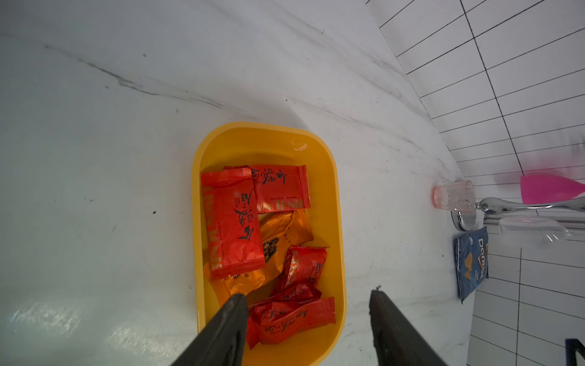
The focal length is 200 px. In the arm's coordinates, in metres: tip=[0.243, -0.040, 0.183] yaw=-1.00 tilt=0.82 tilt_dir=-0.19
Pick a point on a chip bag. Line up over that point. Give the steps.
Chip bag: pixel (285, 229)
Spot straight below the gripper: (214, 246)
Gap right in the image ≈ 0.086 m
Gap up in the image ≈ 0.009 m
Image right, in the arm's axes = (cos(yaw), sin(yaw)) = (cos(-1.00), sin(-1.00)) = (0.540, -0.841)
Image up, in the arm's axes = (-sin(yaw), cos(yaw)) = (0.841, 0.540)
Move = gap right * image right + gap up * image up = 0.086 * (0.540, -0.841) + 0.009 * (0.841, 0.540) = (0.054, -0.067) m
New position = tip + move = (0.243, -0.040) + (0.054, -0.067) = (0.297, -0.107) m
Length of the move = sqrt(0.054^2 + (-0.067)^2) = 0.086 m
Lined up before moving (within 0.02 m)? 0.086 >= 0.02, so no
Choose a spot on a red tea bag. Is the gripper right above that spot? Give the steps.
Red tea bag: pixel (315, 314)
Spot straight below the gripper: (214, 246)
Gap right in the image ≈ 0.105 m
Gap up in the image ≈ -0.078 m
Image right, in the arm's axes = (cos(yaw), sin(yaw)) = (cos(-1.00), sin(-1.00)) = (0.540, -0.841)
Image up, in the arm's axes = (-sin(yaw), cos(yaw)) = (0.841, 0.540)
Move = gap right * image right + gap up * image up = 0.105 * (0.540, -0.841) + (-0.078) * (0.841, 0.540) = (-0.009, -0.130) m
New position = tip + move = (0.243, -0.040) + (-0.009, -0.130) = (0.234, -0.170) m
Length of the move = sqrt((-0.009)^2 + (-0.130)^2) = 0.130 m
Lined up (within 0.02 m)? 0.130 >= 0.02, so no
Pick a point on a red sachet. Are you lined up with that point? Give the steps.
Red sachet: pixel (236, 250)
Spot straight below the gripper: (214, 246)
Gap right in the image ≈ 0.021 m
Gap up in the image ≈ -0.005 m
Image right, in the arm's axes = (cos(yaw), sin(yaw)) = (cos(-1.00), sin(-1.00)) = (0.540, -0.841)
Image up, in the arm's axes = (-sin(yaw), cos(yaw)) = (0.841, 0.540)
Move = gap right * image right + gap up * image up = 0.021 * (0.540, -0.841) + (-0.005) * (0.841, 0.540) = (0.007, -0.020) m
New position = tip + move = (0.243, -0.040) + (0.007, -0.020) = (0.250, -0.060) m
Length of the move = sqrt(0.007^2 + (-0.020)^2) = 0.021 m
Lined up (within 0.02 m)? 0.021 >= 0.02, so no
